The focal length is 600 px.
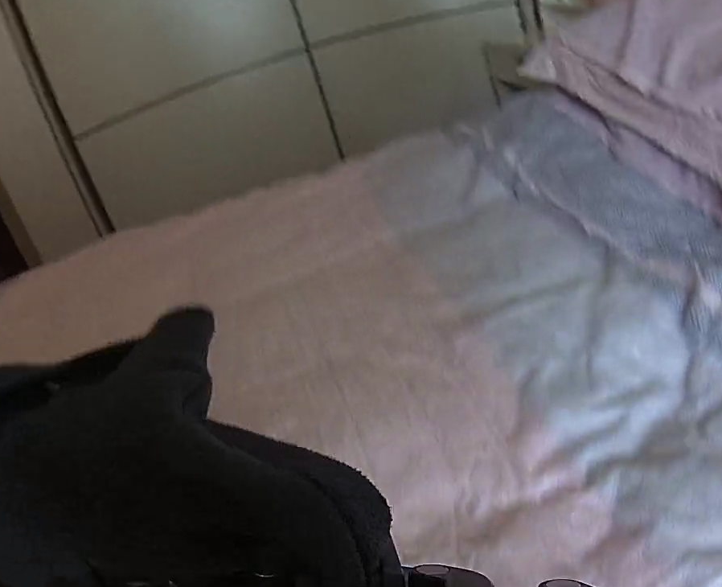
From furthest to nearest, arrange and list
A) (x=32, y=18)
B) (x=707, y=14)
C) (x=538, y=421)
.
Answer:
(x=32, y=18) > (x=707, y=14) > (x=538, y=421)

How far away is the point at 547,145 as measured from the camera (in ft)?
3.09

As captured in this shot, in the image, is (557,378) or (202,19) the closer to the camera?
(557,378)

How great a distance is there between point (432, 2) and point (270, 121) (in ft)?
2.39

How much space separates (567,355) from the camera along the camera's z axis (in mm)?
534

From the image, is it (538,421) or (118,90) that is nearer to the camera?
(538,421)

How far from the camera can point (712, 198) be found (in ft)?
2.20

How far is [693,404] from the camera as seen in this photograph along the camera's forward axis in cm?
43.8

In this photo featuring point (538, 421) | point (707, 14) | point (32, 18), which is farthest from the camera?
point (32, 18)

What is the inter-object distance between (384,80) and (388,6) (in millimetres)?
281

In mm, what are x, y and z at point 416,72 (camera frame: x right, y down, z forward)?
(198, -815, 2083)

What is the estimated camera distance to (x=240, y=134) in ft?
6.89

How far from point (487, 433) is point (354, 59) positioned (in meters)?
1.83

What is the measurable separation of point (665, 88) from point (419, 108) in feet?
4.78

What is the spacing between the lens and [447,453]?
0.48 m

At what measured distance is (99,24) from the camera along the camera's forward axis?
183.6 cm

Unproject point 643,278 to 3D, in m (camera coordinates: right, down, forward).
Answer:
(0.303, -0.025, 0.596)

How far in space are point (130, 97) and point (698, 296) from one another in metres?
1.98

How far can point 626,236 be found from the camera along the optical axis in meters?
0.67

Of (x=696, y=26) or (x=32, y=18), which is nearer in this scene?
(x=696, y=26)

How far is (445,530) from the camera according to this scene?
411 mm

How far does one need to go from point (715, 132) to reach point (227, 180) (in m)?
1.79

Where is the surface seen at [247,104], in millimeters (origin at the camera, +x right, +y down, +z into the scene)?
(-401, -689, 2058)
